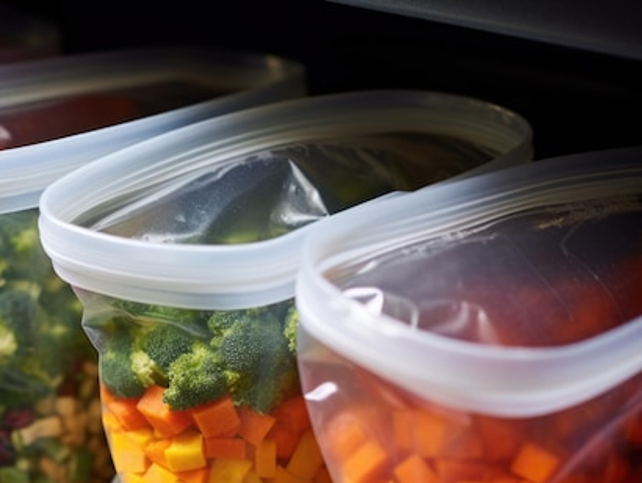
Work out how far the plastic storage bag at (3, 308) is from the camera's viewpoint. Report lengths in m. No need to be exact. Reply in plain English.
In this image, the depth of the plastic storage bag at (3, 308) is roughly 0.68 m.

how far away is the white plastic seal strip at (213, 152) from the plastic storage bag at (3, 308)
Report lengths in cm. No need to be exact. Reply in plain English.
As the crow flies, the plastic storage bag at (3, 308) to the white plastic seal strip at (213, 152) is 9 cm.

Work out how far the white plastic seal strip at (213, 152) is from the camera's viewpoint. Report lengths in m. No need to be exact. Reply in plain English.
The depth of the white plastic seal strip at (213, 152) is 0.67 m.

